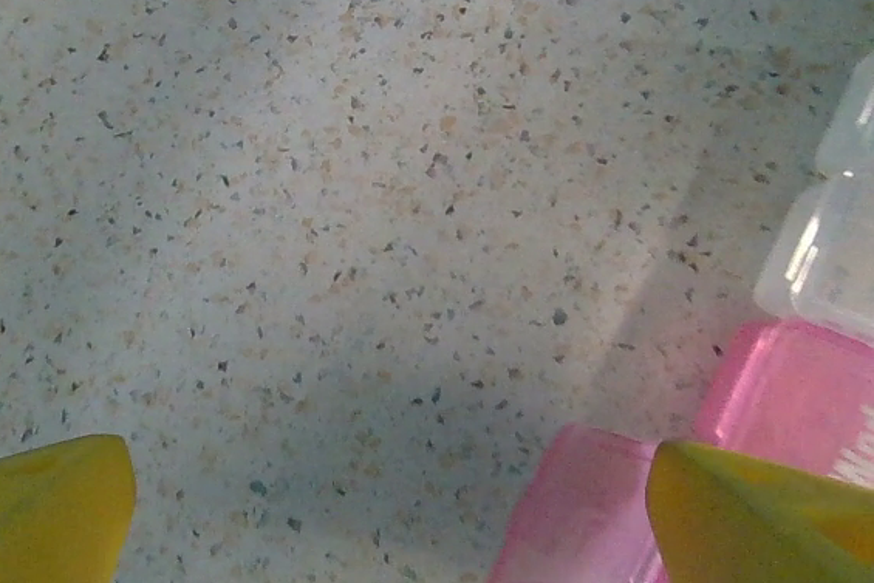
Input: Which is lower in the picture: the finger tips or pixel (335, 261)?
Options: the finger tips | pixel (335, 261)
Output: the finger tips
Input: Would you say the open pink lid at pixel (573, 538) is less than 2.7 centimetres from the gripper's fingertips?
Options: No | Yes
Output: No
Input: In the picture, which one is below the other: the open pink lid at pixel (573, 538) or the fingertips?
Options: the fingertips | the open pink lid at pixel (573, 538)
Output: the open pink lid at pixel (573, 538)
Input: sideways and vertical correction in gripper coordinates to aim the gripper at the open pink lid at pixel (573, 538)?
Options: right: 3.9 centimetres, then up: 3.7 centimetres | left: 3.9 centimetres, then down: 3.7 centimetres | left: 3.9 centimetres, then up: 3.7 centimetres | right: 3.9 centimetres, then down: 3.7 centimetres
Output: right: 3.9 centimetres, then down: 3.7 centimetres
